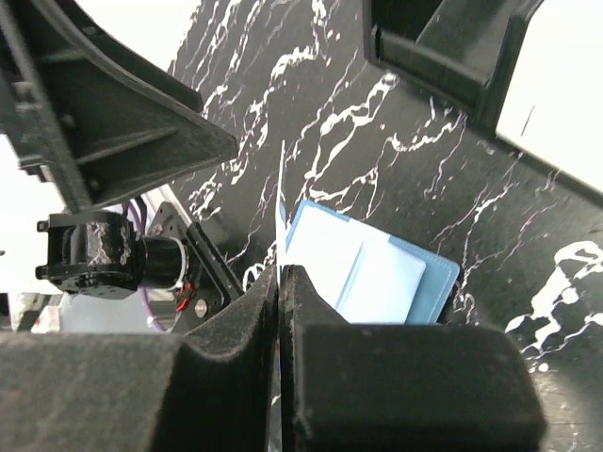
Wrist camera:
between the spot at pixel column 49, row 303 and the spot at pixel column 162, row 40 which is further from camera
For the spot at pixel column 49, row 303 versus the spot at pixel column 162, row 40, the deeper object is the spot at pixel column 49, row 303.
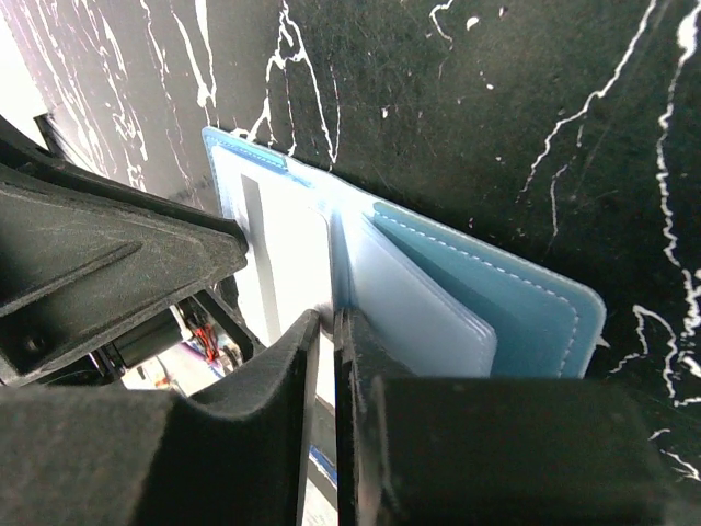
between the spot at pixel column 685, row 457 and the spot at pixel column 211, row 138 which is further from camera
For the spot at pixel column 685, row 457 versus the spot at pixel column 211, row 138, the deeper object is the spot at pixel column 211, row 138.
